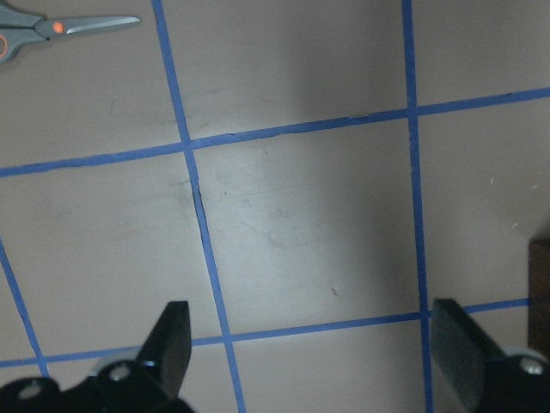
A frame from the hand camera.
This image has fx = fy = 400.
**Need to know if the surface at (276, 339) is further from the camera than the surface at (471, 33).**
yep

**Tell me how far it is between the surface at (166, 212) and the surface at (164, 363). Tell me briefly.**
Looks like 0.348 m.

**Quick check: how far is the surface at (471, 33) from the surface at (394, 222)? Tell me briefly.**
Looks like 0.204 m.

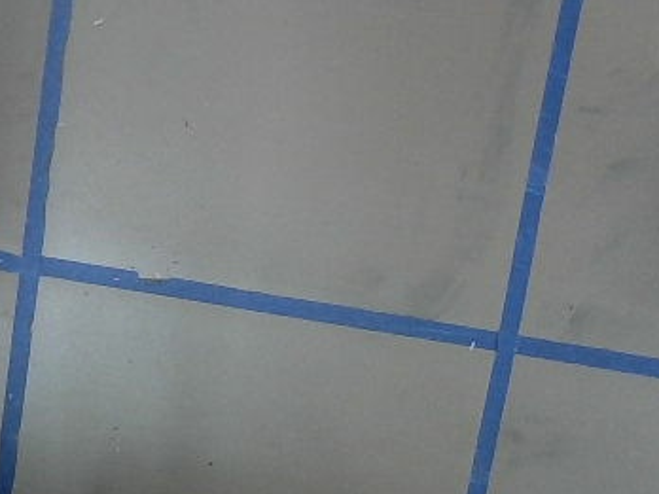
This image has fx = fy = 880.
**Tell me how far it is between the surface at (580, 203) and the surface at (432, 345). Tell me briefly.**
Looks like 0.101 m.

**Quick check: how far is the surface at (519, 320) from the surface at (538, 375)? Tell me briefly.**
Looks like 0.030 m.

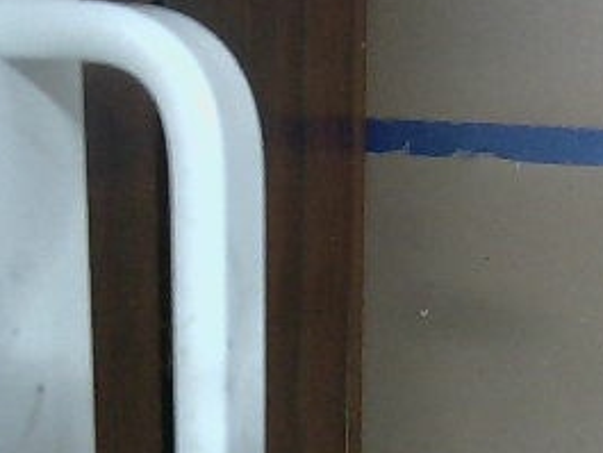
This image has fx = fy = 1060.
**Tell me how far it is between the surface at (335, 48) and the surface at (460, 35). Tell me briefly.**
Looks like 0.037 m.

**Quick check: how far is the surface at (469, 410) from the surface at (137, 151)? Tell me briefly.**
Looks like 0.156 m.

